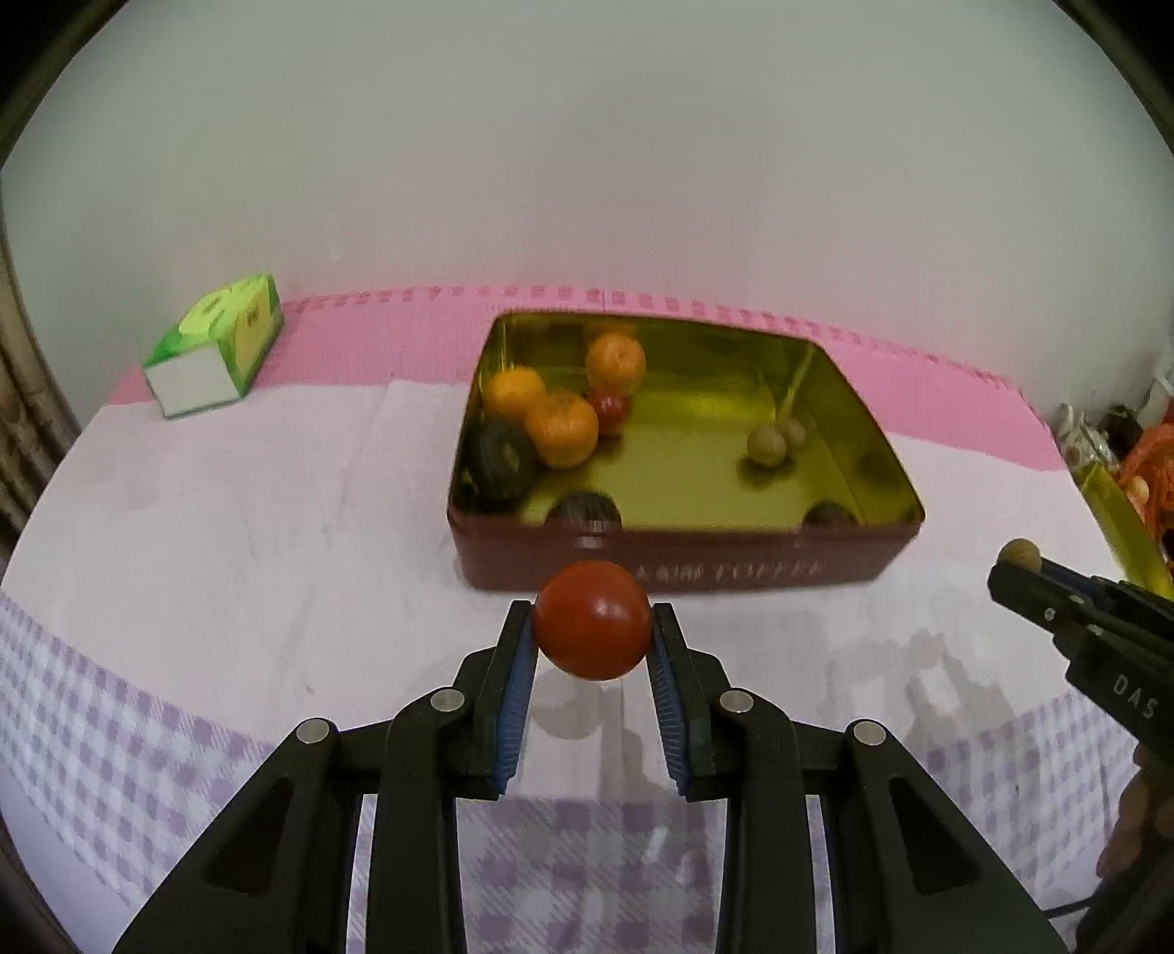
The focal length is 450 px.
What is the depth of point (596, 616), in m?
0.103
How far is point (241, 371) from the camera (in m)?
0.275
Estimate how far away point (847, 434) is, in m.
0.266
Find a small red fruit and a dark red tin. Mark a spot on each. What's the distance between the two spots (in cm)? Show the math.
Small red fruit: pixel (593, 630), depth ≈ 10.2 cm
Dark red tin: pixel (683, 569), depth ≈ 19.3 cm
Difference in the image plane ≈ 4.0 cm
Depth difference = 19.3 - 10.2 = 9.1 cm
Distance = √(difference in the image plane² + depth difference²) = √(4.0² + 9.1²) = 9.9 cm
